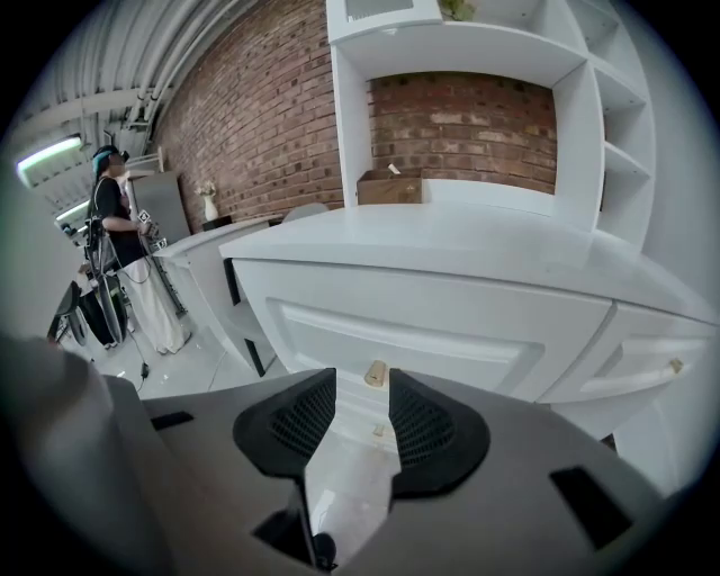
How far away from the viewer does the point at <444, 143> sit?
Answer:
49.5 cm.
what is distance of the point at <496, 187> to the camera
Answer:
44.6 cm.
Compute the depth difference, the point at <505, 194> minus the point at <476, 259>.
Answer:
34.7 cm.
how far away is the point at <500, 354> from the camera in this shot
Answer:
11.6 cm.
For this image, is the camera closer to the point at <469, 289> or not, when compared with the point at <330, 277>? Reply YES or NO.
Answer:
YES.
